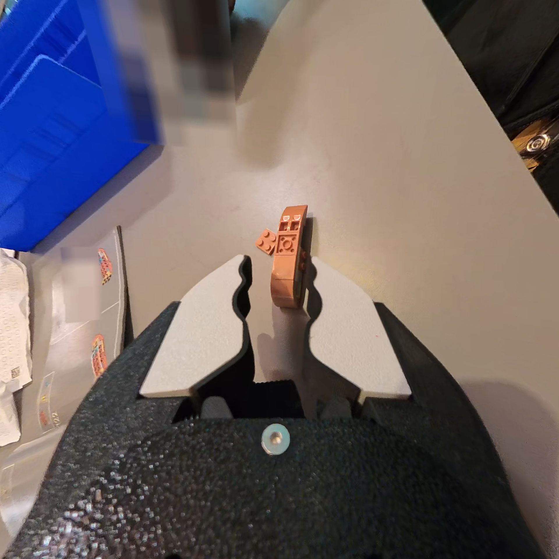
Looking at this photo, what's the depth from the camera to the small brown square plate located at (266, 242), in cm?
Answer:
Roughly 18.0 cm.
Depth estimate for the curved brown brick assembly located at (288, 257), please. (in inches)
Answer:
Roughly 5.9 in.
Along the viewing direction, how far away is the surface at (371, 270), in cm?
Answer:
Roughly 14.7 cm.
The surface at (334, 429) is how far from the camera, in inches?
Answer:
Roughly 2.0 in.
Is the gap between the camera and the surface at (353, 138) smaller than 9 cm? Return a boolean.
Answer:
False
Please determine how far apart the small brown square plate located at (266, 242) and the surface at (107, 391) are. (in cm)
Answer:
Roughly 13.6 cm.
